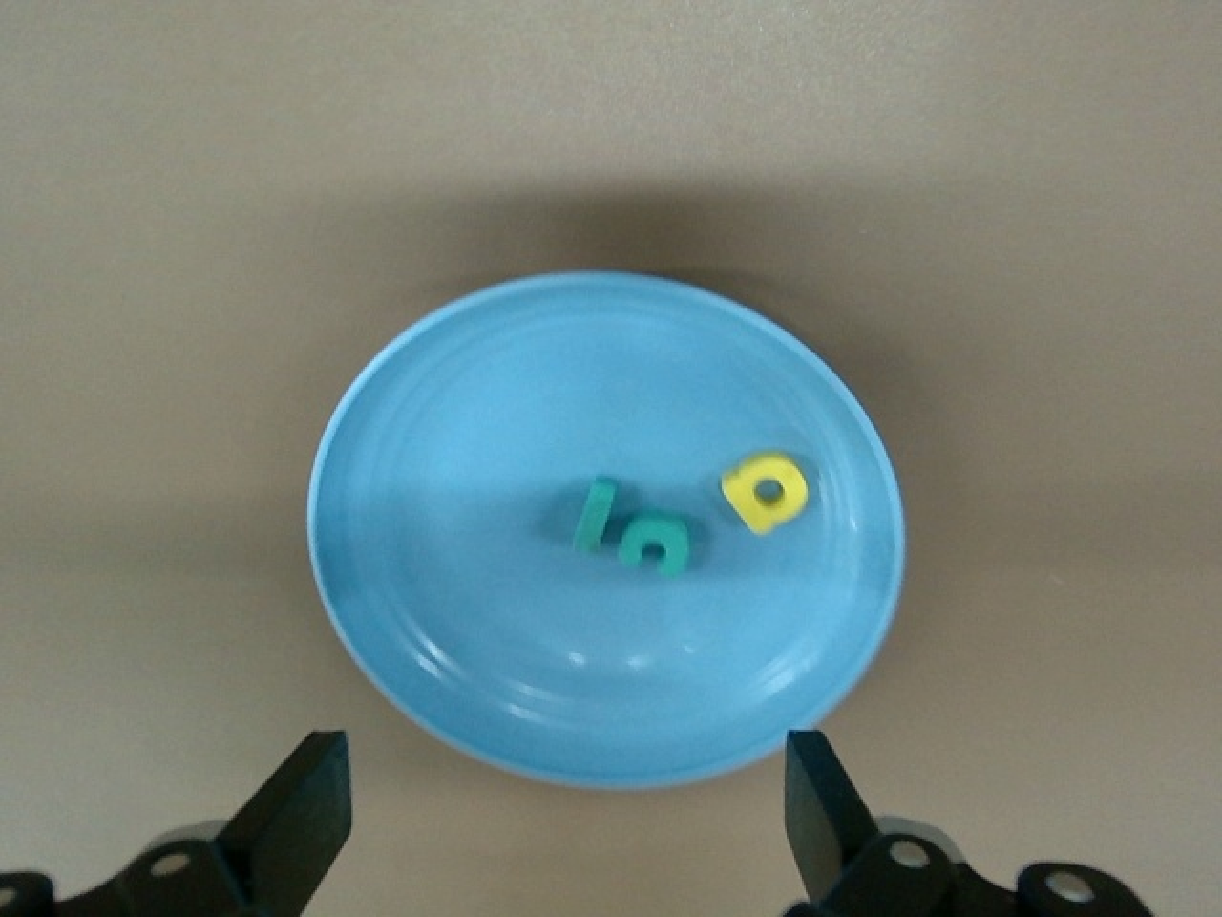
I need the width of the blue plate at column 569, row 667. 19.3 cm
